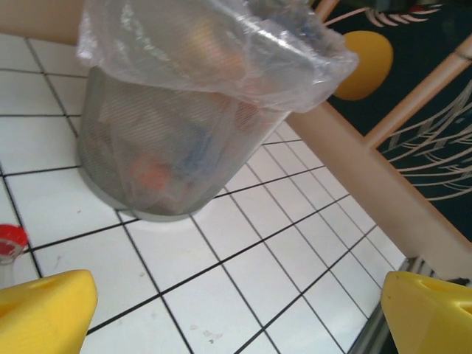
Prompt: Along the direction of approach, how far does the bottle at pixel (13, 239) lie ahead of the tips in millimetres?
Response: 133 mm or so.

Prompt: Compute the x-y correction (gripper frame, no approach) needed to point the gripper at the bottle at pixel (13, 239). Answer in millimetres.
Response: Move the gripper 195 mm to the left and 88 mm down.

